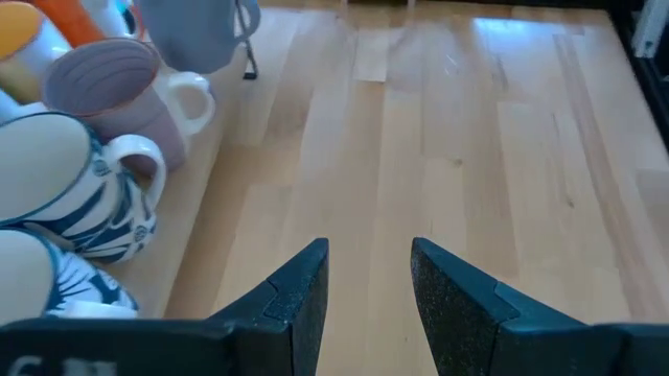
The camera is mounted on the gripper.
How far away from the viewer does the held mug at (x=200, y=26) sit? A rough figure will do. 12in
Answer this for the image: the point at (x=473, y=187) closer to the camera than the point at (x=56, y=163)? no
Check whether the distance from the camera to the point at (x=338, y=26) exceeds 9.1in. yes
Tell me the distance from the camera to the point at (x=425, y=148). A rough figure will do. 16in
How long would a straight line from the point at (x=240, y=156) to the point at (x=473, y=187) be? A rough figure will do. 10in
